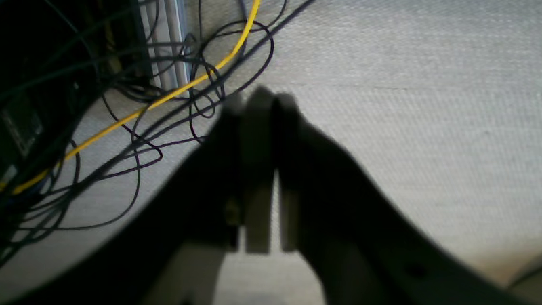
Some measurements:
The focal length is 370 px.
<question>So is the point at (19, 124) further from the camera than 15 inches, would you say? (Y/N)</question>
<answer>Y</answer>
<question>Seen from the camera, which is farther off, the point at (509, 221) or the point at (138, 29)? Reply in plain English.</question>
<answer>I think the point at (509, 221).</answer>
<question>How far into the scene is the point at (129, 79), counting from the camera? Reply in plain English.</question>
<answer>Roughly 26.9 inches.</answer>
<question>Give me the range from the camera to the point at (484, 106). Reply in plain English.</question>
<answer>About 31.2 inches from the camera.</answer>
